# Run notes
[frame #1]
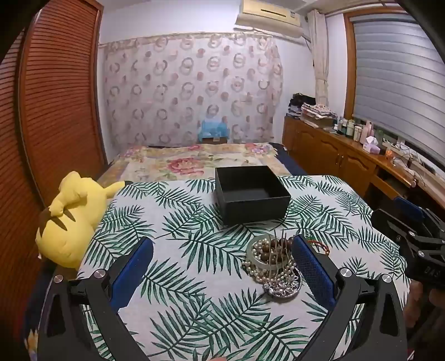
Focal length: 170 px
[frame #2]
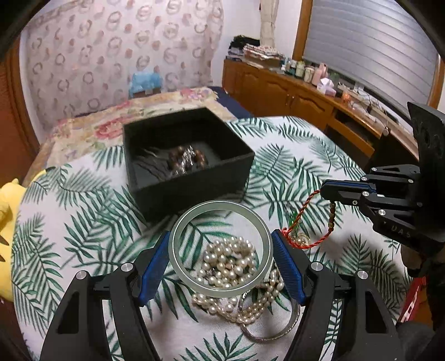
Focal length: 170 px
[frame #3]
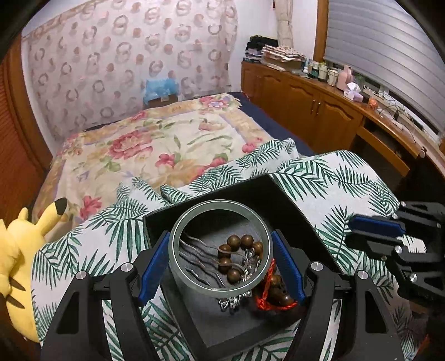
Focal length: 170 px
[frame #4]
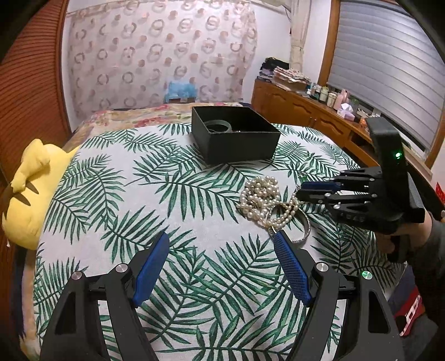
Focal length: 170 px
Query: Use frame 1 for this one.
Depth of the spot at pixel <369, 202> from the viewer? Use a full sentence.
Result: The photo places the spot at pixel <369, 202> at a depth of 1.04 m.
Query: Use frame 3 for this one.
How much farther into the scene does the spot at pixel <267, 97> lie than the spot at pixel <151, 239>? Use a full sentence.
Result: The extra depth of the spot at pixel <267, 97> over the spot at pixel <151, 239> is 1.42 m.
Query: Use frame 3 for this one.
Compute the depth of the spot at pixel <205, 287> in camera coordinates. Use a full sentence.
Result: Seen from the camera, the spot at pixel <205, 287> lies at a depth of 0.09 m.
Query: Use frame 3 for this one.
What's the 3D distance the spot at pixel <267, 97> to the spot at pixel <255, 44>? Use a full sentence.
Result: In the real scene, the spot at pixel <267, 97> and the spot at pixel <255, 44> are separated by 0.68 m, point to point.
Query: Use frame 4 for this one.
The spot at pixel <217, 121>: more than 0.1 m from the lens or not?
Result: Yes
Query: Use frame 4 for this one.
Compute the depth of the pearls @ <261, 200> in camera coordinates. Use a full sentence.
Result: The camera sees the pearls @ <261, 200> at a depth of 0.22 m.
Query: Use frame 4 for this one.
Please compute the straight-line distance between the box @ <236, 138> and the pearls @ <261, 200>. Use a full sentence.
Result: The vector from the box @ <236, 138> to the pearls @ <261, 200> has a length of 0.10 m.
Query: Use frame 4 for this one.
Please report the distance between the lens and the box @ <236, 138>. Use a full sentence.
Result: The photo places the box @ <236, 138> at a depth of 0.25 m.
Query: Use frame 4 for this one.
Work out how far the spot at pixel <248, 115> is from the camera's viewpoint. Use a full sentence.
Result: From the lens, the spot at pixel <248, 115> is about 0.35 m away.
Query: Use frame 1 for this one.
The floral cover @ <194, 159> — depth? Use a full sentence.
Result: The distance between the lens and the floral cover @ <194, 159> is 1.26 m.
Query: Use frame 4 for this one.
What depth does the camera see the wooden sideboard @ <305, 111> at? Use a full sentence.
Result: Along the camera's viewing axis, the wooden sideboard @ <305, 111> is 1.35 m out.
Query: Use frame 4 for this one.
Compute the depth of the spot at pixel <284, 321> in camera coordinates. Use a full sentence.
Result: The distance from the camera to the spot at pixel <284, 321> comes out to 0.12 m.
